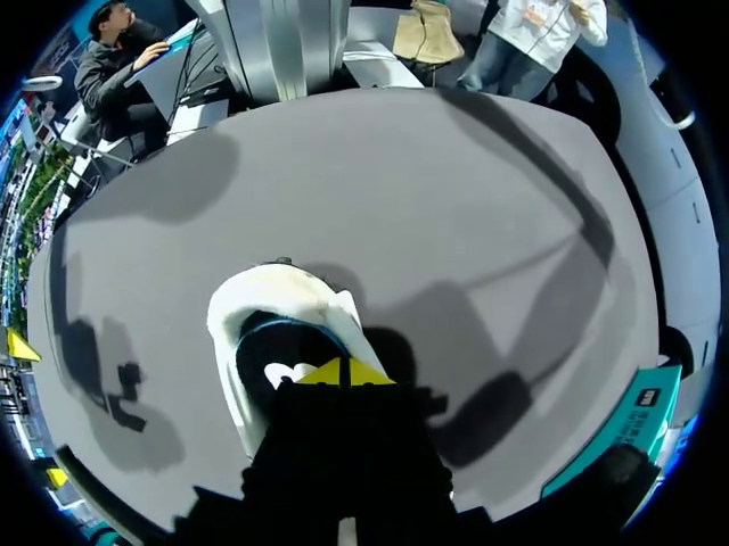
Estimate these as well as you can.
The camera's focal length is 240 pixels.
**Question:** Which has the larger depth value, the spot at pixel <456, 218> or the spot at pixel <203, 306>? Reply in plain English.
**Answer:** That's the spot at pixel <456, 218>.

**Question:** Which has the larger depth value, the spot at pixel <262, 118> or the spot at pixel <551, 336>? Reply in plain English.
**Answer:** That's the spot at pixel <262, 118>.

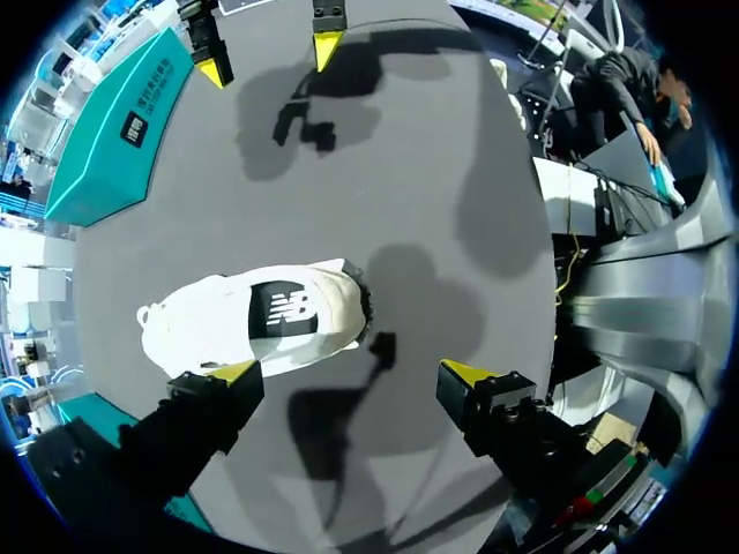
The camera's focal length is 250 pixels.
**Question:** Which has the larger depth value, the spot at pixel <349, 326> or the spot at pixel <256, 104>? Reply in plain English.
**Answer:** That's the spot at pixel <256, 104>.

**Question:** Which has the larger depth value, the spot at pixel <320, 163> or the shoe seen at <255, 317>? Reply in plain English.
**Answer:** That's the spot at pixel <320, 163>.

